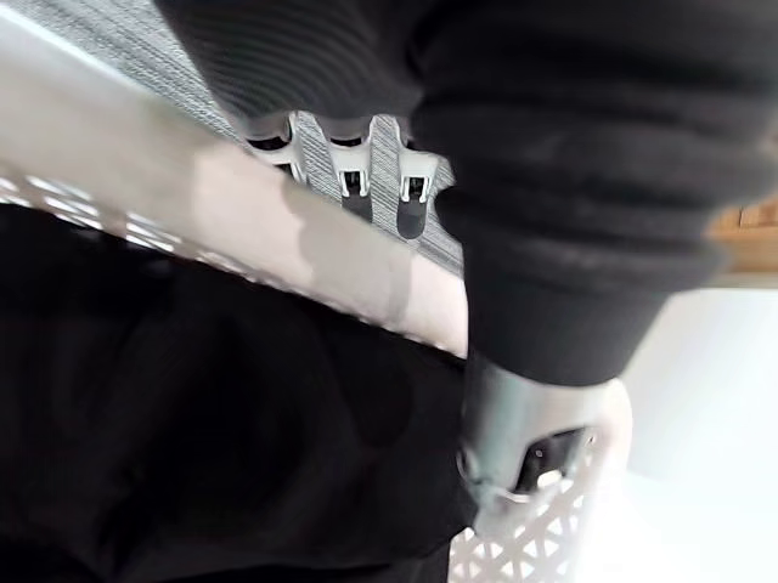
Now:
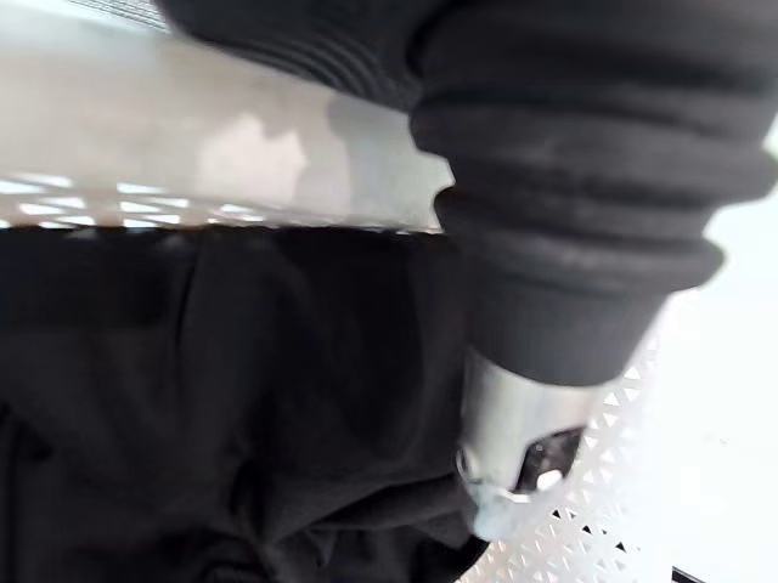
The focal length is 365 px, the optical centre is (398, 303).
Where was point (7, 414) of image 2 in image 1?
out of view
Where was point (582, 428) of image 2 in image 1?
on the gripper
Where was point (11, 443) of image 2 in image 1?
out of view
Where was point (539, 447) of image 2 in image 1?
on the gripper
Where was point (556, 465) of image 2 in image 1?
on the gripper
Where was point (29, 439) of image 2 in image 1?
out of view
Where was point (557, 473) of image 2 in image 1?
on the gripper
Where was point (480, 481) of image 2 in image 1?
on the gripper
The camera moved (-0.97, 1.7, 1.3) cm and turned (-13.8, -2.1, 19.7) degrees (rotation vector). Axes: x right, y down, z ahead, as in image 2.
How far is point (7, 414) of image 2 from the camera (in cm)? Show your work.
Match in image 1: out of view, so can't triangulate
Depth by eye ≈ 9.4 cm
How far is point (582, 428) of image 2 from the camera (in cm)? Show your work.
Match in image 1: it moves with the camera, so can't triangulate
Depth by eye ≈ 6.4 cm
